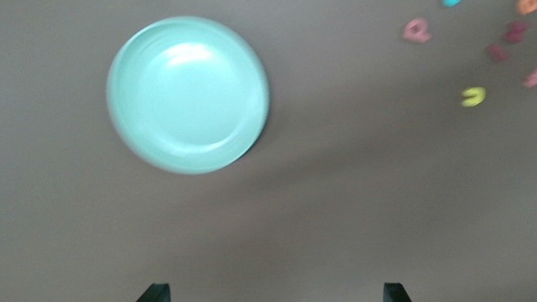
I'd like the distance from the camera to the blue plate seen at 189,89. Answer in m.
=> About 0.479 m.
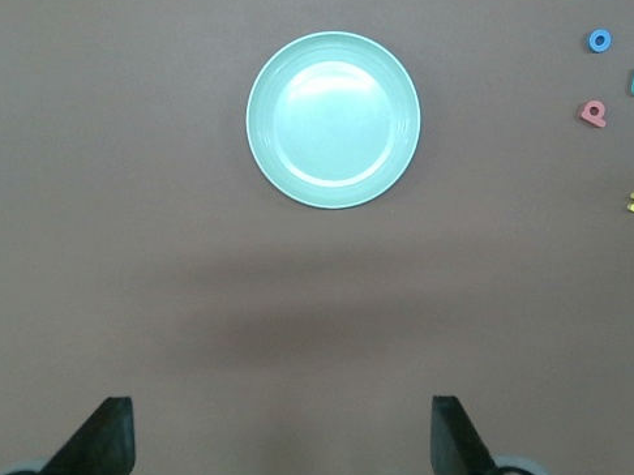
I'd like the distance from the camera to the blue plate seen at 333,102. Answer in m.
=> About 0.590 m.
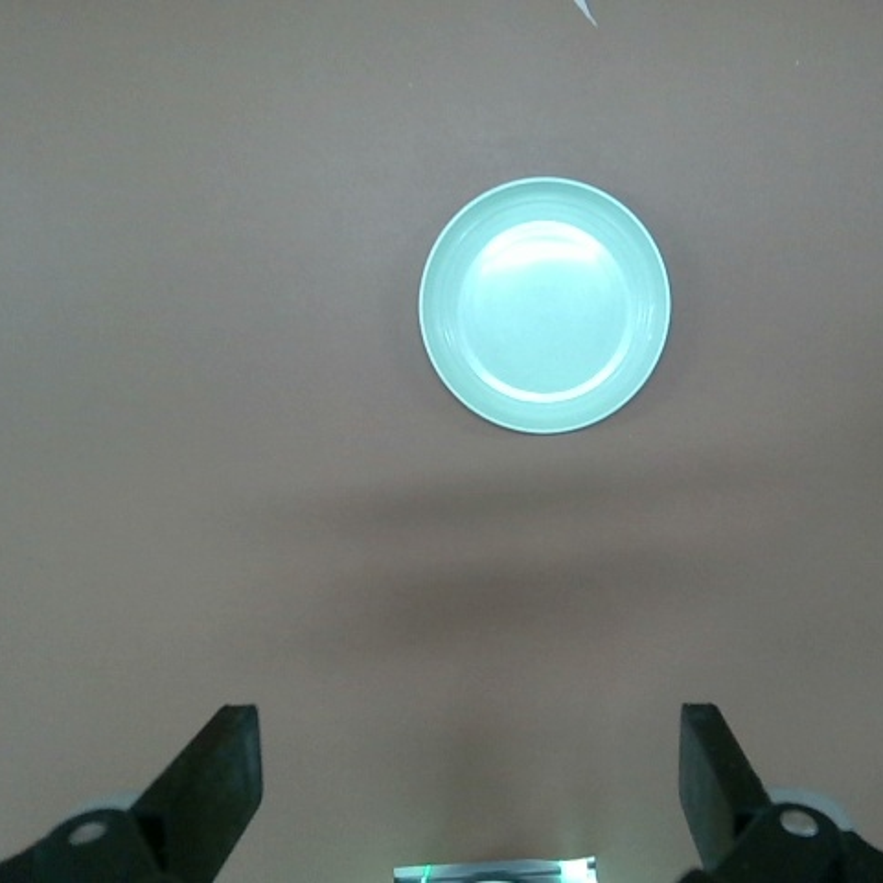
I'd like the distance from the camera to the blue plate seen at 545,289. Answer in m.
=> About 0.578 m.
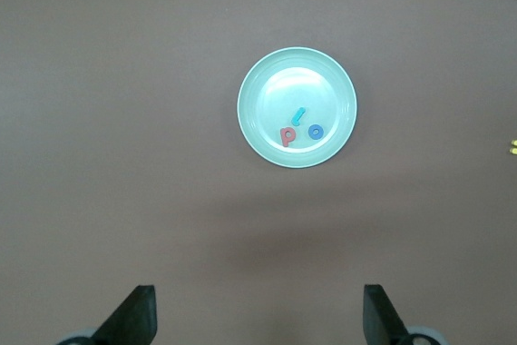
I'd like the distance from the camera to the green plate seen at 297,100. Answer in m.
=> About 0.599 m.
